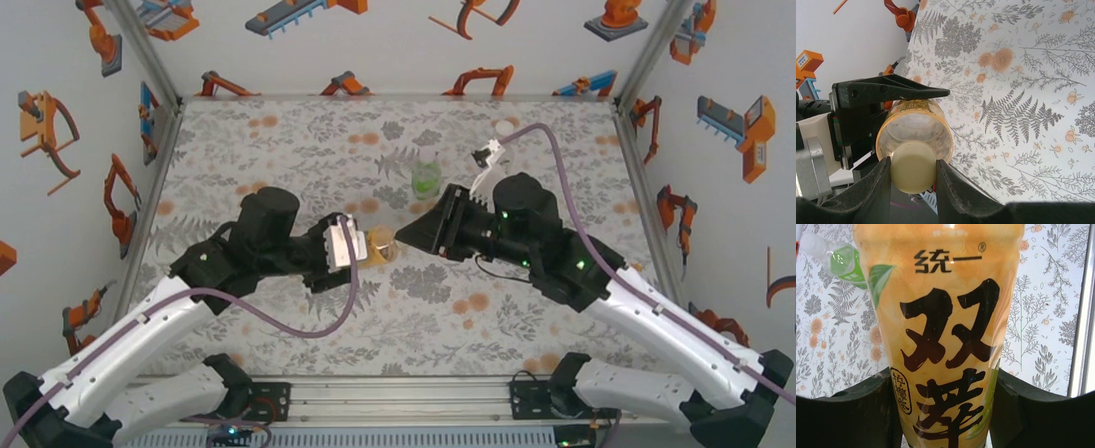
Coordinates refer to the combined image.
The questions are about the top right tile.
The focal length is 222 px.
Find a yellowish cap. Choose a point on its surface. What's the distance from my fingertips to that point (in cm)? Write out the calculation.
Where the fingertips would meet: at (914, 162), depth ≈ 14.9 cm
Yellowish cap: at (913, 168), depth ≈ 14.2 cm
Ahead = object depth − fingertip depth = 14.2 − 14.9 = -0.7 cm
Right of the fingertips ≈ -0.1 cm
Down from the fingertips ≈ 0.3 cm
Total distance = √(ahead² + right² + down²) = √((-0.7)² + (-0.1)² + 0.3²) = 0.8 cm
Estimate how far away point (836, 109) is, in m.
0.205
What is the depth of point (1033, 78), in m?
0.385
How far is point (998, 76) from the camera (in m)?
0.442
